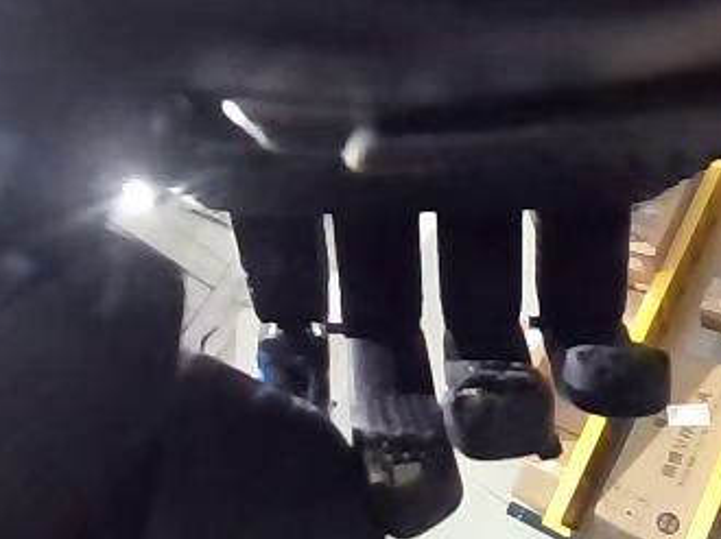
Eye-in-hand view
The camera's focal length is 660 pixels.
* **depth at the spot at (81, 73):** 2 in
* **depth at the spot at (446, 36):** 2 in
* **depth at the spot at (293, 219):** 4 in
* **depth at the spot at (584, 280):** 5 in
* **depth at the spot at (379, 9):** 2 in
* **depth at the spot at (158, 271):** 3 in
